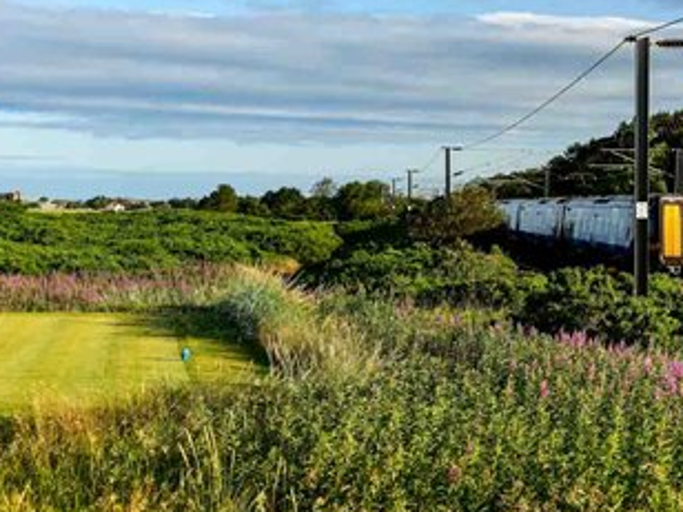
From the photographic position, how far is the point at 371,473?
8731mm

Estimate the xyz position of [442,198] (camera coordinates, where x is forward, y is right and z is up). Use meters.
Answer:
(45.54, 3.41, 1.95)

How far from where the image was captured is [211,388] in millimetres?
11482

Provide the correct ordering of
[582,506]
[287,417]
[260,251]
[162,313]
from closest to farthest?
1. [582,506]
2. [287,417]
3. [162,313]
4. [260,251]

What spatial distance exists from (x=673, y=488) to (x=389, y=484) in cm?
184

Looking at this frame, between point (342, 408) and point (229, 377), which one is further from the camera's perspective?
point (229, 377)

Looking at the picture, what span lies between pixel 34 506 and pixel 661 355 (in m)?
7.07

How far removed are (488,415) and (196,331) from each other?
29.7 ft

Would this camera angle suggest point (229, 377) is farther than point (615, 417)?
Yes

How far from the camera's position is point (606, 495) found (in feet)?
27.6

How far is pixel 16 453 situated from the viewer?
10084mm

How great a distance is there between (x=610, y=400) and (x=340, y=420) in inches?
89.4

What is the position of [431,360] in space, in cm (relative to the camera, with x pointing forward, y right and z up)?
(1326, 89, -103)

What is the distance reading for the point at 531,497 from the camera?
847 centimetres

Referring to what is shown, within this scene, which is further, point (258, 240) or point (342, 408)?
point (258, 240)

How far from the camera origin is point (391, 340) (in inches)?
615

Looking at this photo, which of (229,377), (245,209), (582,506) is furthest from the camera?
(245,209)

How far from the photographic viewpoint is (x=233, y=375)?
13397 millimetres

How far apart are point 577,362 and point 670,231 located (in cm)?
3226

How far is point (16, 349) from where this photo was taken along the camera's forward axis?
16.5 m

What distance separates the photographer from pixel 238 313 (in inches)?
777

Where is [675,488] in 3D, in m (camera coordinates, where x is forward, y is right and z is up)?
(8.85, 2.19, -1.53)

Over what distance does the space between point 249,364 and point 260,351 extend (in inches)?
52.7
